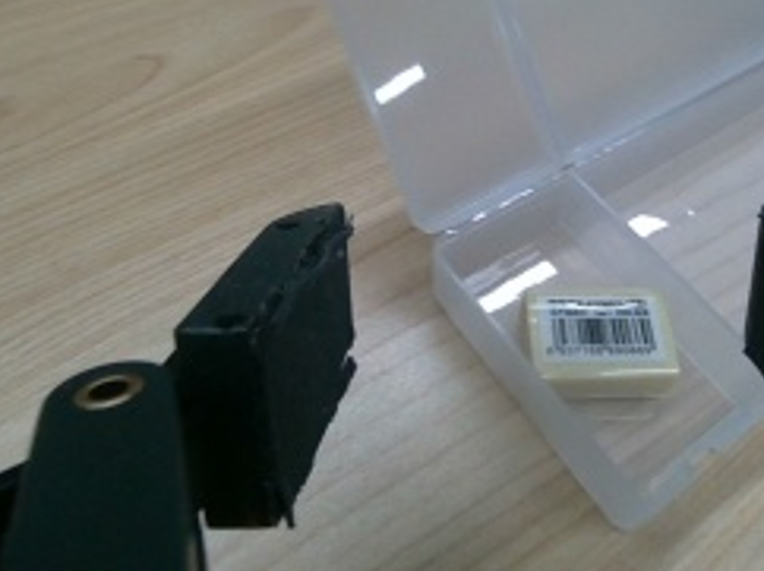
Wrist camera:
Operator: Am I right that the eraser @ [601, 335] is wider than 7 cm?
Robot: No.
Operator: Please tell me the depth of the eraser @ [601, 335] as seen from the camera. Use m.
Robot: 0.151 m.
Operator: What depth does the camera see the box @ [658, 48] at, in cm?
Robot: 18.7 cm.
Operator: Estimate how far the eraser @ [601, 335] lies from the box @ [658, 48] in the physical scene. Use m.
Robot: 0.084 m.
